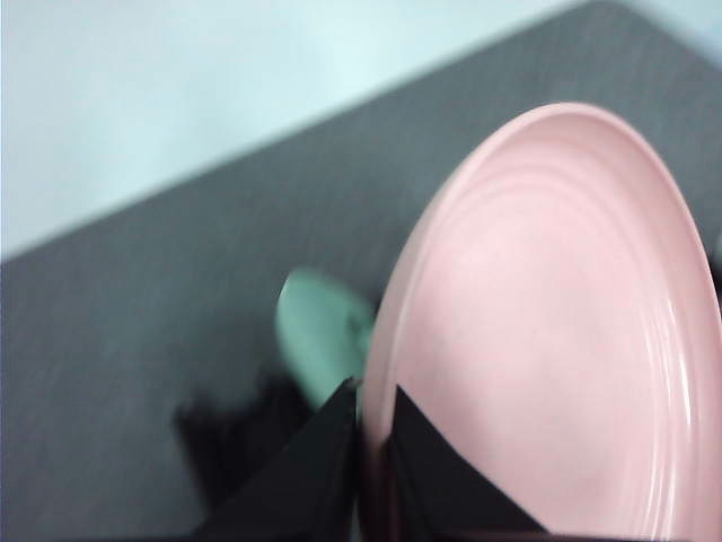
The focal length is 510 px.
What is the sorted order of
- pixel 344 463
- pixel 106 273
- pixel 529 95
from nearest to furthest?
pixel 344 463
pixel 106 273
pixel 529 95

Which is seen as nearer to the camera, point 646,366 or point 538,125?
point 538,125

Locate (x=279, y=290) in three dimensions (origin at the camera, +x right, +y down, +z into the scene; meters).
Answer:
(-0.110, 0.023, 0.620)

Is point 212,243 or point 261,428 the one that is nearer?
point 261,428

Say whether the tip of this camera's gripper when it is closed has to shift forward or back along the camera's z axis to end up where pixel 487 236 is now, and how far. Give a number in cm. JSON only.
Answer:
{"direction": "forward", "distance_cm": 5.5}

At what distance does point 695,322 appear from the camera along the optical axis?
23.5cm

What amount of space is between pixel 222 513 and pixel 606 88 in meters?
0.854

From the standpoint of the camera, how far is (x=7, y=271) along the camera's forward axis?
25.56 inches

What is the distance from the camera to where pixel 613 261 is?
0.219 meters

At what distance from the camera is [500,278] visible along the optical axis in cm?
18.2

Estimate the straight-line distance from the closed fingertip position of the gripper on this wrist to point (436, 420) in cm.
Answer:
3.4

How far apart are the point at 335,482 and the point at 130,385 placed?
549 mm

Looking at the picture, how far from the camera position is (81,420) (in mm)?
545

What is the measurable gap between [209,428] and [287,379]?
9.1 cm

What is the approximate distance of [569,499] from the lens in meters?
0.185

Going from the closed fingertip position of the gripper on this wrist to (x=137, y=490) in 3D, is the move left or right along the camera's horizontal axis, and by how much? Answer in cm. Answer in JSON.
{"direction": "left", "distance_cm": 22.9}

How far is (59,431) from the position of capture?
1.768 ft

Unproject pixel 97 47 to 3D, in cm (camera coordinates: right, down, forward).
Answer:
(-28.6, -23.5, 54.1)

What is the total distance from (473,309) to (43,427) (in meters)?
0.552

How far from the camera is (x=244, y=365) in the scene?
57.0cm

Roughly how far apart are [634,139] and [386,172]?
0.529 m

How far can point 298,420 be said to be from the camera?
1.662ft

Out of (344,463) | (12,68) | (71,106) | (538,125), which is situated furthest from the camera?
(71,106)

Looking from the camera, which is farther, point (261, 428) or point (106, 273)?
point (106, 273)

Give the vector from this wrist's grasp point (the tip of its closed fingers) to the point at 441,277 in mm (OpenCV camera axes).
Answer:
(22, -28, 36)

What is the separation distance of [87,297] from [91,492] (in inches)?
9.10

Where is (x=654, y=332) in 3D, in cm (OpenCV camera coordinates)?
(12.9, 2.7, 23.2)
